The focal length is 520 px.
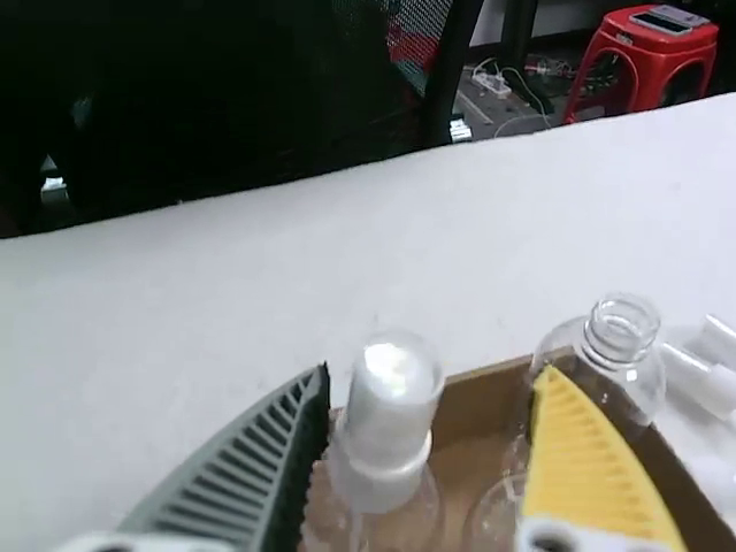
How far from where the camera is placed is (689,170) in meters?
0.34

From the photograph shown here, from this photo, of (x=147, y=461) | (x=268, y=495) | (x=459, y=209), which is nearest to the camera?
(x=268, y=495)

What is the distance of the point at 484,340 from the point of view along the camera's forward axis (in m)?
0.25

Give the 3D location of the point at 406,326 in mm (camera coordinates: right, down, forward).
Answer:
(23, 27, 255)

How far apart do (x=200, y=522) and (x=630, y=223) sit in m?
0.30

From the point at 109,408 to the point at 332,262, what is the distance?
124 millimetres

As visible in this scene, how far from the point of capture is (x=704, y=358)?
251 millimetres

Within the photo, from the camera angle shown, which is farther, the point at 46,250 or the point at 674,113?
the point at 674,113

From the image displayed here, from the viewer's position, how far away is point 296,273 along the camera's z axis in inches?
10.67

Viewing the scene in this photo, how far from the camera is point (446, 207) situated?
0.31 meters

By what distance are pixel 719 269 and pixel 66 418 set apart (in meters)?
0.33

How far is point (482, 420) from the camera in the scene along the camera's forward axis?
21.3 cm

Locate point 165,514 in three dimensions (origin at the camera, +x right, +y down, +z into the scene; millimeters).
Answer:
(-30, 38, 82)

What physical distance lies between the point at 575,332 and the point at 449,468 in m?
0.09

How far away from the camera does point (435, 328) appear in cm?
25.4

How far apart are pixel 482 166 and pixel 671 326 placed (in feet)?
0.46

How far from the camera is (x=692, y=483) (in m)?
0.17

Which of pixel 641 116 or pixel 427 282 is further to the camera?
pixel 641 116

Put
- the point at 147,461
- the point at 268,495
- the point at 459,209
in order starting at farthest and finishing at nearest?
the point at 459,209 → the point at 147,461 → the point at 268,495

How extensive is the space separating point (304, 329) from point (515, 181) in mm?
166

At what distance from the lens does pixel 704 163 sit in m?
0.35

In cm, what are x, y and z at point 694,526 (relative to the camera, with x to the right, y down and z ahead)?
(10.8, 8.2, 16.7)
